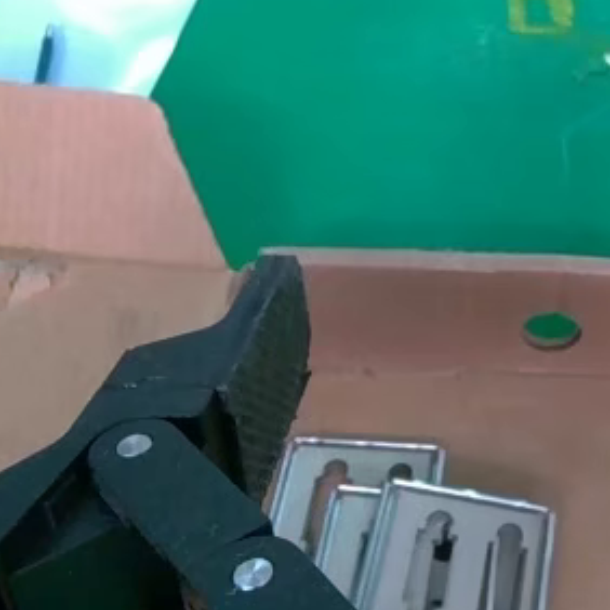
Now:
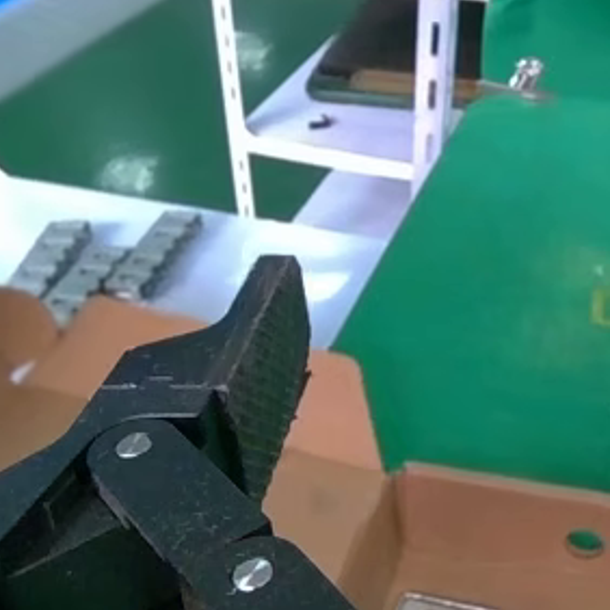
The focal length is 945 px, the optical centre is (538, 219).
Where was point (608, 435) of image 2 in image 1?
[557, 176]
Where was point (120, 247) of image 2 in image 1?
out of view
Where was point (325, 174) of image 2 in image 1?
out of view
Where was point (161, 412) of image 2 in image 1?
on the gripper
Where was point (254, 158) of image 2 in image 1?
out of view
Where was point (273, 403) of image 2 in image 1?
on the gripper
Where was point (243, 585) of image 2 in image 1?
on the gripper
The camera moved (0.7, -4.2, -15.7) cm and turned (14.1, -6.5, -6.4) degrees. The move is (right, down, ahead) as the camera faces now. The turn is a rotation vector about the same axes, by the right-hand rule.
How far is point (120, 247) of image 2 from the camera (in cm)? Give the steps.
Match in image 1: out of view, so can't triangulate
Depth by eye: about 82.7 cm
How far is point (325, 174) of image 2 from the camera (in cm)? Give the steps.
Match in image 1: out of view, so can't triangulate
Depth by eye: about 216.2 cm
